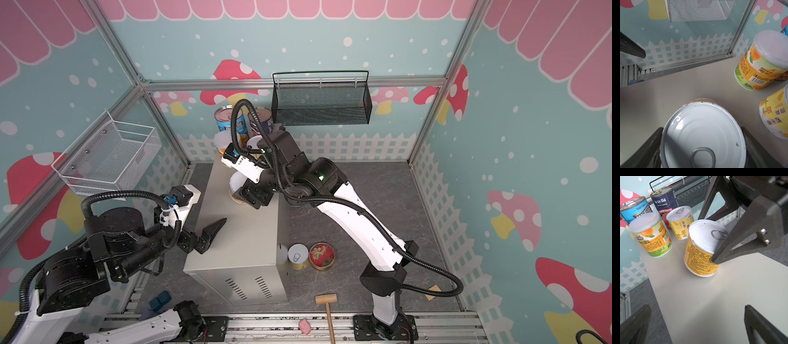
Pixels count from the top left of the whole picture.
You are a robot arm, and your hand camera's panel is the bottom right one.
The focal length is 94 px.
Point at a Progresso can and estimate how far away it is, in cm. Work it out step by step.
Pixel: (633, 210)
Endpoints: (621, 217), (647, 202)
Apparent size = √((647 − 621)² + (217 − 202)²) = 30 px
True size ≈ 7.9 cm
Depth = focal length × true size ÷ apparent size = 94 × 7.9 ÷ 30 = 24.8 cm
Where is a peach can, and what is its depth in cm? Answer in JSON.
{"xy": [650, 235], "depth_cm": 21.9}
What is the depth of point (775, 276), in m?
0.155
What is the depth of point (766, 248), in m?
0.110
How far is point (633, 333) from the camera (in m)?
0.072
